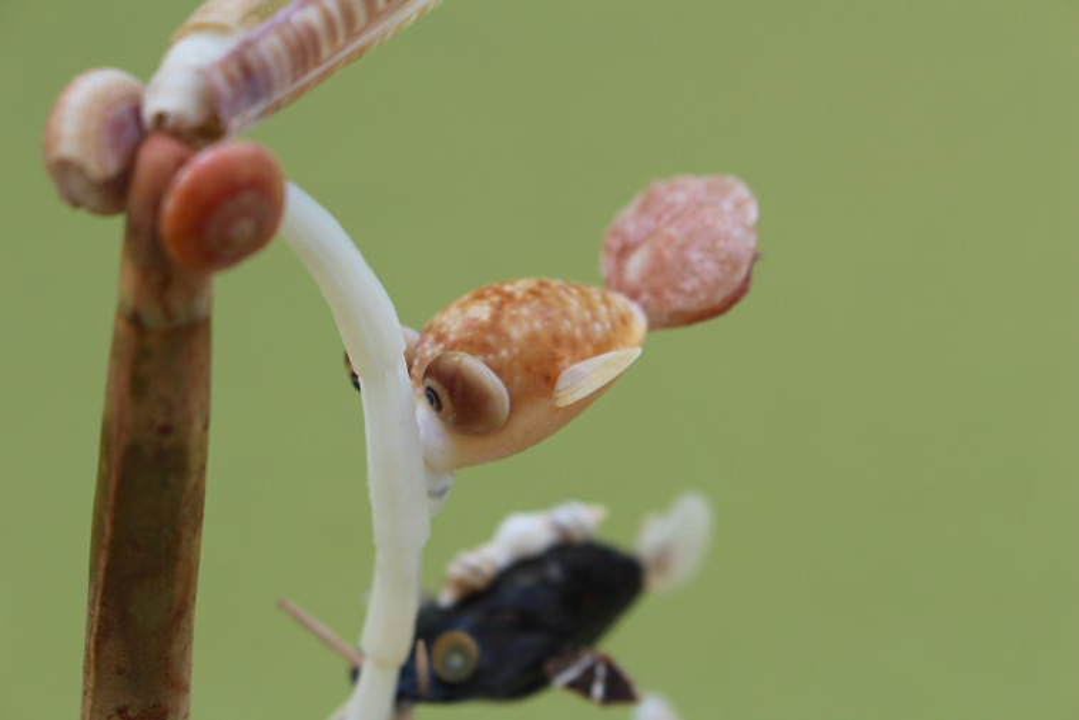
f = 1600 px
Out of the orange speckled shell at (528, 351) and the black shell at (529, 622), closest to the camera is the orange speckled shell.
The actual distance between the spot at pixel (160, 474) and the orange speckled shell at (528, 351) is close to 3.7 centimetres.
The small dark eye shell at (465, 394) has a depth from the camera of 15.4 centimetres.
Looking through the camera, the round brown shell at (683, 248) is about 17.7 centimetres away.
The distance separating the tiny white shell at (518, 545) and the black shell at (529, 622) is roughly 1.2 centimetres.
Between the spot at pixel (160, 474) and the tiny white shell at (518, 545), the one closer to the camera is the spot at pixel (160, 474).
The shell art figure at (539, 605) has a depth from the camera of 19.0 centimetres.
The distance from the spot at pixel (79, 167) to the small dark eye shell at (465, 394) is 4.2 centimetres.
